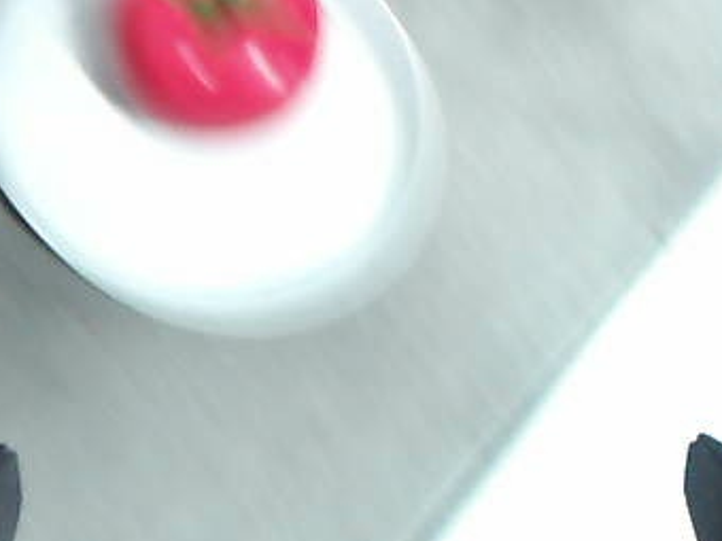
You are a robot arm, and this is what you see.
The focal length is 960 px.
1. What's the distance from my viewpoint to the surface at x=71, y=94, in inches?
Roughly 14.5 in
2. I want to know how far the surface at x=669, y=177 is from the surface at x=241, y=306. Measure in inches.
Roughly 9.8 in
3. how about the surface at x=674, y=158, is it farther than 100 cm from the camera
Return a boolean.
False
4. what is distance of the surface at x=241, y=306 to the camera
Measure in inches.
Roughly 14.6 in
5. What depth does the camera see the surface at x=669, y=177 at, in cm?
Roughly 49.7 cm
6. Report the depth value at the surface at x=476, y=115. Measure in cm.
Roughly 45.5 cm
